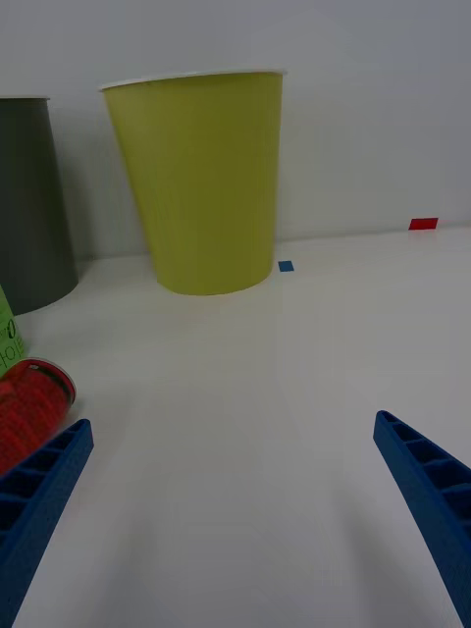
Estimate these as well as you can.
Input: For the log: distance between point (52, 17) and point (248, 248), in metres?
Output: 0.374 metres.
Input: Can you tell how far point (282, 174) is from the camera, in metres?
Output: 0.572 metres.
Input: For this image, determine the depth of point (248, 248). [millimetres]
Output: 454 millimetres.
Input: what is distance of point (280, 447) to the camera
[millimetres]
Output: 256 millimetres.
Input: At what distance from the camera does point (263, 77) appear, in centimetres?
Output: 36.4 centimetres.
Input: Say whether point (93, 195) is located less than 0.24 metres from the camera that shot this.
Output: No.
